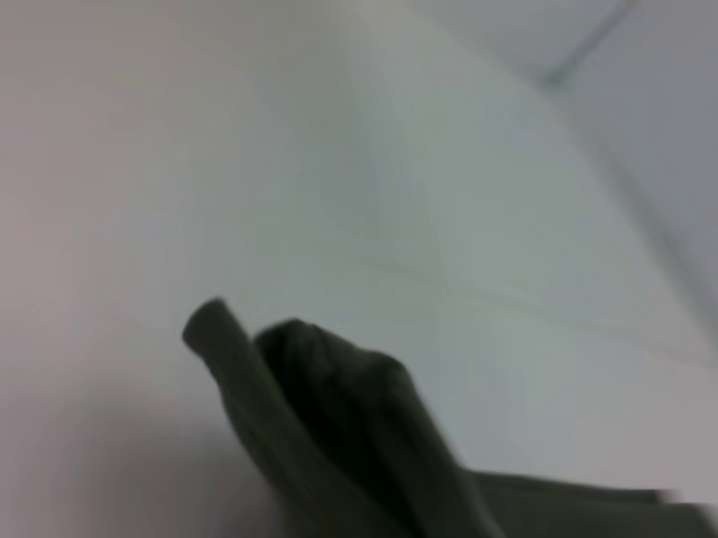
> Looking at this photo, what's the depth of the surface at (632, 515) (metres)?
Estimated at 0.505 metres.
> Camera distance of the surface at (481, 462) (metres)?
The surface at (481, 462) sits about 0.455 metres away.
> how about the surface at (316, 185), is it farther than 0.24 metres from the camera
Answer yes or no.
Yes
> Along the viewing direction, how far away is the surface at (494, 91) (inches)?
About 44.2 inches.
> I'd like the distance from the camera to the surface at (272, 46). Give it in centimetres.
It's 67.9 centimetres away.
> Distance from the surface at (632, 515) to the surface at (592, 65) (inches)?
My estimate is 32.0 inches.
